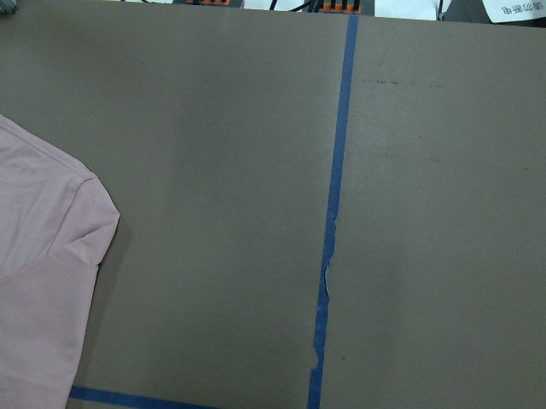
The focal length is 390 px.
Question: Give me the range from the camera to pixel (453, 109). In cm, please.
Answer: Around 38.8 centimeters

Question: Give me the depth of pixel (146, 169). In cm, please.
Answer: Around 38.8 centimeters

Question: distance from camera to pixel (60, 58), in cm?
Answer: Around 42.8 centimeters

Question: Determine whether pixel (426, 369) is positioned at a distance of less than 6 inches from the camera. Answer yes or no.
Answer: No

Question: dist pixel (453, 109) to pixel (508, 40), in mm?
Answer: Around 101 millimeters

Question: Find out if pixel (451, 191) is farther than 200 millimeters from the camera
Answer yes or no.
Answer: Yes

